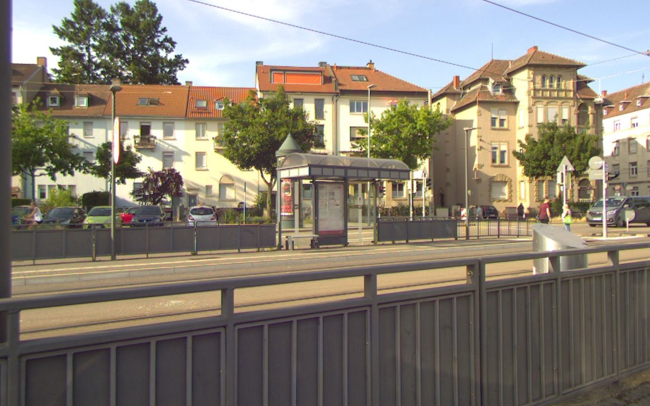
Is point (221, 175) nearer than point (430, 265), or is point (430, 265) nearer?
point (430, 265)

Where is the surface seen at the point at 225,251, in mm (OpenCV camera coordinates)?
(-2874, 1332, 13297)

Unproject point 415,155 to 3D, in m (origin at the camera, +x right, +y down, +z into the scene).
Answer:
(9.24, -4.74, 49.60)

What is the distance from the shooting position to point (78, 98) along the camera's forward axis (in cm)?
4543

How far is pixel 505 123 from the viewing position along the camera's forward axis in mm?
53989

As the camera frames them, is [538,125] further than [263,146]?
Yes

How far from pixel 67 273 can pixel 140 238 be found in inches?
147

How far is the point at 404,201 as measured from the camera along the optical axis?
45.9m

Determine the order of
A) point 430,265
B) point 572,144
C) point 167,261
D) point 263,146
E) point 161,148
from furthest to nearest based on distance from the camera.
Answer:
point 161,148, point 572,144, point 263,146, point 430,265, point 167,261

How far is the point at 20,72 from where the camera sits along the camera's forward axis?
146 ft

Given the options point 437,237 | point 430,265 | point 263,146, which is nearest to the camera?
point 430,265

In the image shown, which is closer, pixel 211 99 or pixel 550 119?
pixel 550 119

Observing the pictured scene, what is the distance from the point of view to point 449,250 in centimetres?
1536

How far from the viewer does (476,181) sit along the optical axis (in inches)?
2099

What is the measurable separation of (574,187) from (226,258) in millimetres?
53643

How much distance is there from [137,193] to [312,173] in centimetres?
3515

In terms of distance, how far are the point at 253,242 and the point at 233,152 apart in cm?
2402

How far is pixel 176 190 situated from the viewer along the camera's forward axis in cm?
4153

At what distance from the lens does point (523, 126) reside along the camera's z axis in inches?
2063

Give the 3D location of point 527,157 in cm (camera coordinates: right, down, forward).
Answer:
(1854, -407, 4558)

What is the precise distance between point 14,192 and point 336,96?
33.5m

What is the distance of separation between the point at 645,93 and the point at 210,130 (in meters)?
62.7

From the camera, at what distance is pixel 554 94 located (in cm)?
5284
